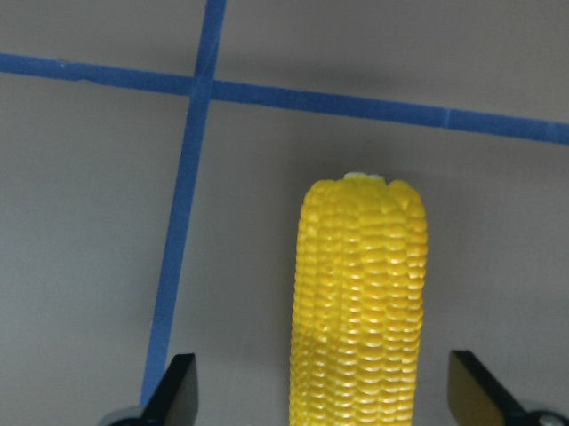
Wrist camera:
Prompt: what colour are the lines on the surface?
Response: dark blue

Prompt: Give me the range from the camera to the surface at (252, 302). Reply in plain English.
Response: I'd say 19 cm.

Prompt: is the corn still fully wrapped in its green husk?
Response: No, the husk is off and the kernels are exposed.

Prompt: Straight-line distance, the surface at (463, 259) to the surface at (423, 382)? Reply in plain English.
Response: About 6 cm apart.

Prompt: Between the surface at (252, 302) and the cob at (360, 303), how far is it? Reply in plain English.
Response: Around 7 cm, point to point.

Prompt: Work out how far the surface at (242, 172) is from the surface at (220, 362). Reply in plain English.
Response: Around 9 cm.

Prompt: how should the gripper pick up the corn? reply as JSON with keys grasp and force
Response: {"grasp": "close the fingers across the narrow width, around the middle of the cob", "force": "gentle to moderate, so the kernels aren't crushed"}

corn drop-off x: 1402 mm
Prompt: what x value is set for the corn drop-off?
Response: 1402 mm

